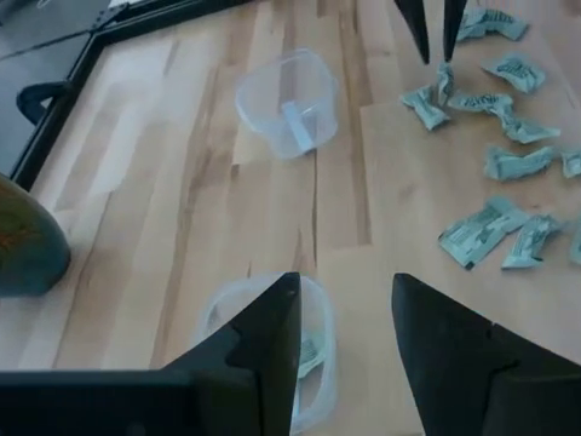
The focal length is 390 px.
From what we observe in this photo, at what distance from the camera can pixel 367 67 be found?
40.9 cm

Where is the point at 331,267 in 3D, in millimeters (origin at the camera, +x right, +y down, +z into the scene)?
(31, 37, 292)

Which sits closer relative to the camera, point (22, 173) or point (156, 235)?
point (156, 235)

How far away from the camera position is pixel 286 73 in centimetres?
44.9

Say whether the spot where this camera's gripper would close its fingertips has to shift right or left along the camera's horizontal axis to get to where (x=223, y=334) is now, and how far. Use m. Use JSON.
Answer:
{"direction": "left", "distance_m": 0.028}

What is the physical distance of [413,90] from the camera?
14.44 inches

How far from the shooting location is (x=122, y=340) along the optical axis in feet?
1.037

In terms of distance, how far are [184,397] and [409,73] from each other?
404 millimetres

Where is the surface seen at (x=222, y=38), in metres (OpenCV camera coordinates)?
(-0.093, -0.246, 0.542)

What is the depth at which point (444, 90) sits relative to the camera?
1.144ft

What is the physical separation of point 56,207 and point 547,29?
1.759 ft

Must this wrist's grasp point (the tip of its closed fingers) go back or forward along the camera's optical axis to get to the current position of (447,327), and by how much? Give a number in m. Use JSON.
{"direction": "back", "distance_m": 0.037}

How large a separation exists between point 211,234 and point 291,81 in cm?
20.0

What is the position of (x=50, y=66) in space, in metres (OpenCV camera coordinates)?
(-1.673, -1.060, 2.816)

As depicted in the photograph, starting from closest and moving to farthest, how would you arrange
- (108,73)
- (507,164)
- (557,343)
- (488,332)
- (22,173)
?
(488,332)
(557,343)
(507,164)
(22,173)
(108,73)

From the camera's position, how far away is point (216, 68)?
19.80 inches

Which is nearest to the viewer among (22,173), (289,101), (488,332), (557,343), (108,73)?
(488,332)

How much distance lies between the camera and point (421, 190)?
0.304 metres

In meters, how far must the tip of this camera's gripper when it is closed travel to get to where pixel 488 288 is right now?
0.178

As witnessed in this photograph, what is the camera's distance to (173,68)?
0.537 meters

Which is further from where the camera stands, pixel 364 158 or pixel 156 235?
pixel 156 235

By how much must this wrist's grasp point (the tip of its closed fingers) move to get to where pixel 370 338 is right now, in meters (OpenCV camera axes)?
(0.036, 0.059, 0.144)

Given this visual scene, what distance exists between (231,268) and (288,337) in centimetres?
24.5

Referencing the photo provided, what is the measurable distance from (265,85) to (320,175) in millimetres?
162

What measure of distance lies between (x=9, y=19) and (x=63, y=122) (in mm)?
4052

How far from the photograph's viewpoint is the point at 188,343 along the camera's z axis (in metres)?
0.296

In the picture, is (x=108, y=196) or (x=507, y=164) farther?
(x=108, y=196)
